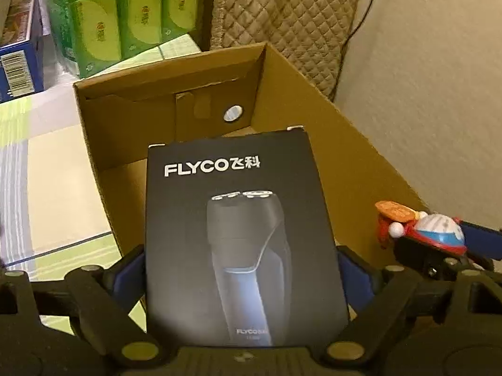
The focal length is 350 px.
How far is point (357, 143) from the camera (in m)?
0.298
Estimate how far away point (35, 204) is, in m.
0.346
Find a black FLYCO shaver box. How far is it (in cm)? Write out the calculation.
Position in the image: (241, 250)
Edges: (146, 260), (332, 237)
Span in the image = √((332 - 146)² + (260 - 237)²) = 187 px
Actual span ≈ 7.4 cm
Depth = focal length × actual span / span in the image = 350 × 7.4 / 187 = 13.9 cm
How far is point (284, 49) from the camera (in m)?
0.800
